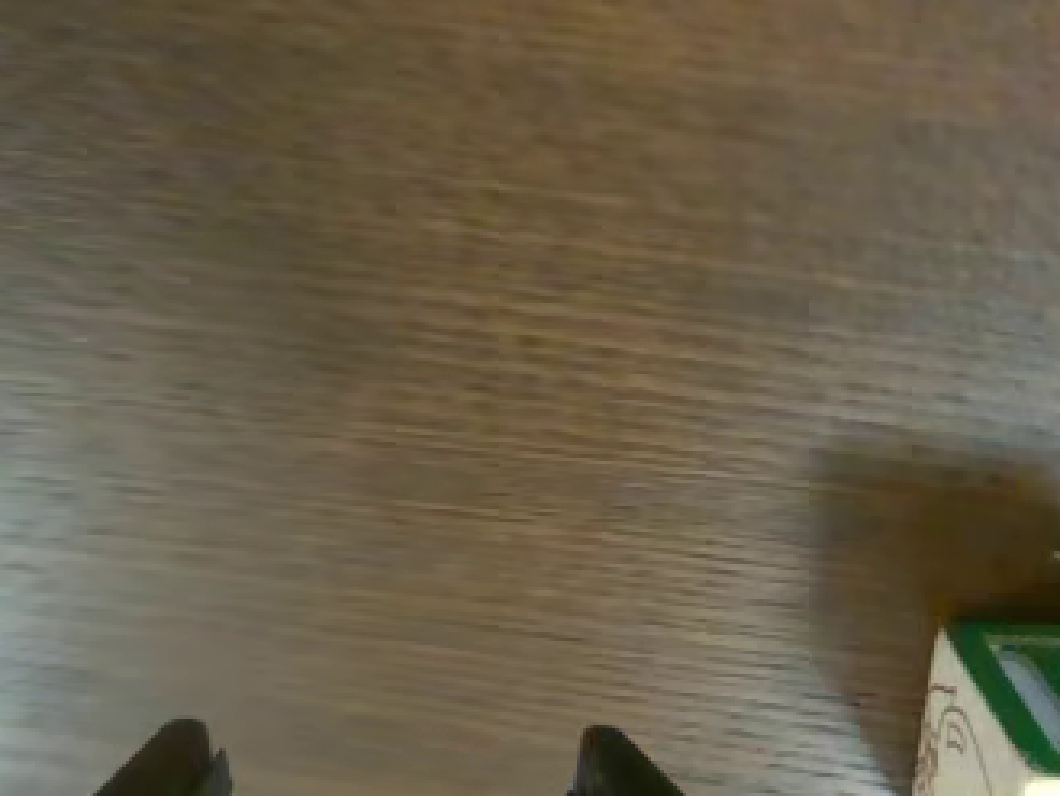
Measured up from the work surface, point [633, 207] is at 0.0 centimeters.
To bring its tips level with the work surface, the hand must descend 4.7 centimeters.
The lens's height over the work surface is 12.5 centimeters.
